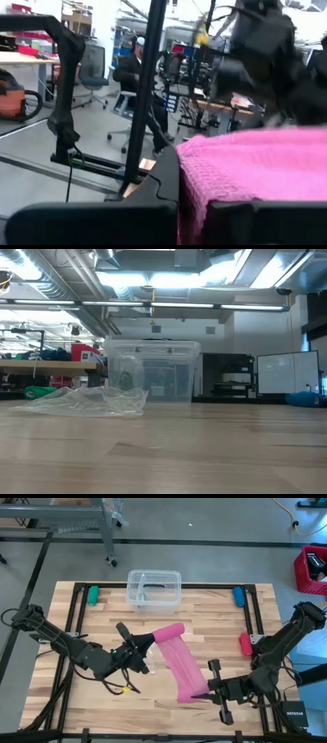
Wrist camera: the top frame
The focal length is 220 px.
Prompt: distance camera the spot at 244,116
(A) 2.08 metres
(B) 1.02 metres
(C) 8.60 metres
(D) 4.23 metres
Response: (A)

Prompt: distance camera the spot at 120,37
(A) 4.96 metres
(B) 2.83 metres
Response: (A)

Prompt: distance camera the spot at 99,192
(A) 3.56 metres
(B) 0.95 metres
(C) 1.84 metres
Response: (C)

Prompt: distance camera the spot at 39,114
(A) 0.78 metres
(B) 3.21 metres
(C) 1.58 metres
(D) 6.52 metres
Response: (B)

Prompt: distance camera the spot at 37,102
(A) 5.64 metres
(B) 3.16 metres
Response: (B)

